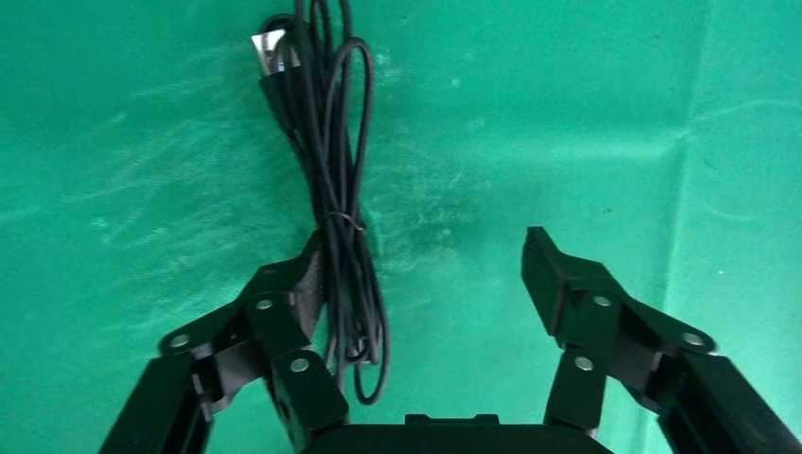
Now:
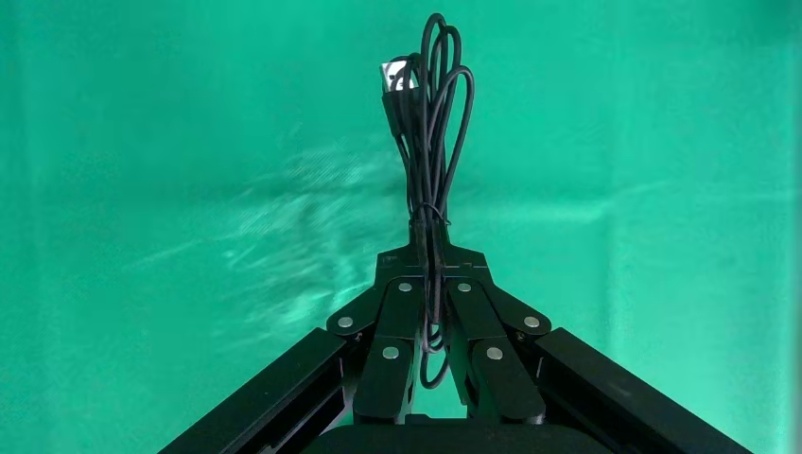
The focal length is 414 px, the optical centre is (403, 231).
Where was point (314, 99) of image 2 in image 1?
out of view
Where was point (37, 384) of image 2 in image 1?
out of view
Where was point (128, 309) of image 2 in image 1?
out of view
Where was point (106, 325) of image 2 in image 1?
out of view
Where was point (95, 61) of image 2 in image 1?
out of view
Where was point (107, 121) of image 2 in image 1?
out of view
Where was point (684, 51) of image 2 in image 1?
out of view
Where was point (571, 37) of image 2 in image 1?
out of view
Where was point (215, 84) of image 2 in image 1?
out of view
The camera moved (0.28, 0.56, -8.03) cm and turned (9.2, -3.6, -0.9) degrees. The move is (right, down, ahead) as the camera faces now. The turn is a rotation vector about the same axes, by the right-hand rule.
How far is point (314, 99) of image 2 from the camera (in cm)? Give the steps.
In image 1: out of view, so can't triangulate
Estimated depth ≈ 21.6 cm
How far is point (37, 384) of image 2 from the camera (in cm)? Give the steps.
In image 1: out of view, so can't triangulate
Estimated depth ≈ 20.7 cm
